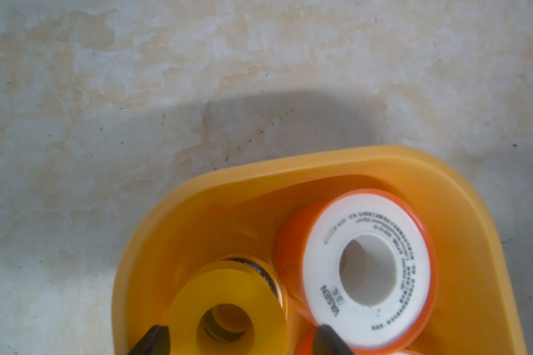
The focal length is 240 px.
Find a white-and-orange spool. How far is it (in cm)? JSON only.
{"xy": [381, 283], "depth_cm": 11.8}
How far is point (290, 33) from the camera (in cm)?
17.8
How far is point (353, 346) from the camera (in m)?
0.107
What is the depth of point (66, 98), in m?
0.159
